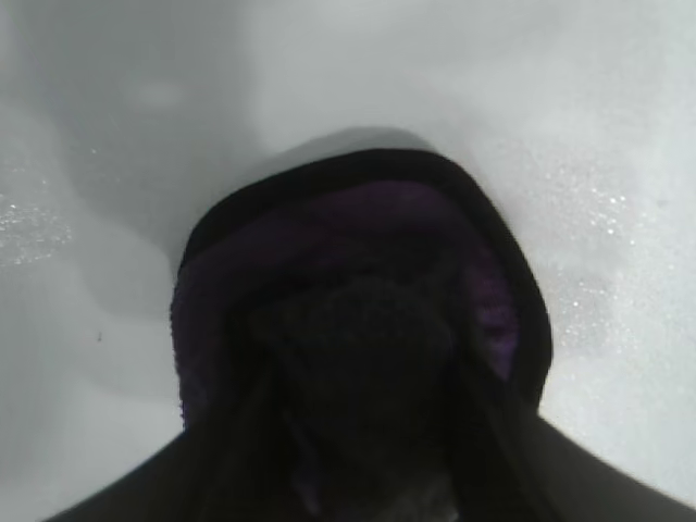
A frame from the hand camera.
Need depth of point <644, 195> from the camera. 12.5 centimetres.
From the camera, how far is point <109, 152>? 14.1 centimetres.
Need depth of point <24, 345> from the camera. 15.9 centimetres.
